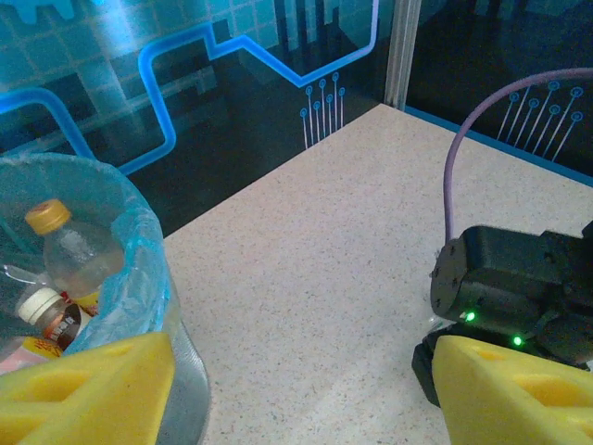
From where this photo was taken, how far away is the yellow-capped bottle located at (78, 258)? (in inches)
12.8 in
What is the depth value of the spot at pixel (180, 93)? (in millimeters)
514 mm
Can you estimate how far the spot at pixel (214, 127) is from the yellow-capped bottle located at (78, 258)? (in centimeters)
32.4 cm
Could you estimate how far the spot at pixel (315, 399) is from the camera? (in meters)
0.423 m
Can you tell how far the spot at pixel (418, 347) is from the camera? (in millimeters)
347 mm
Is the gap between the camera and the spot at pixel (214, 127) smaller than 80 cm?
yes
